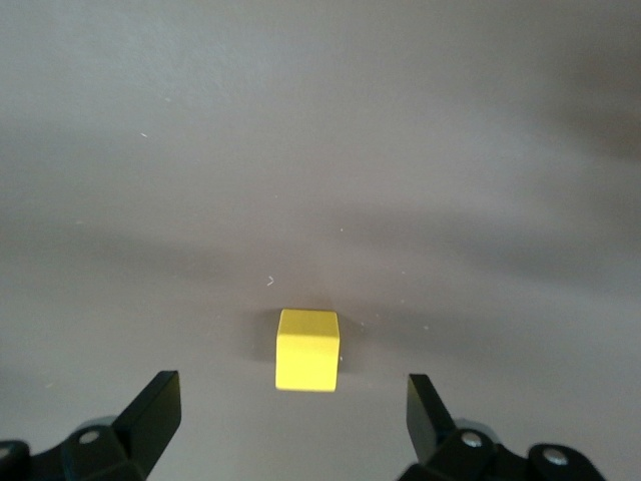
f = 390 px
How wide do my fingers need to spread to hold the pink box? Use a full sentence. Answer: I don't see a pink box.
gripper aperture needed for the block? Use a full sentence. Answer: In reality, the block is 5.0 centimeters wide.
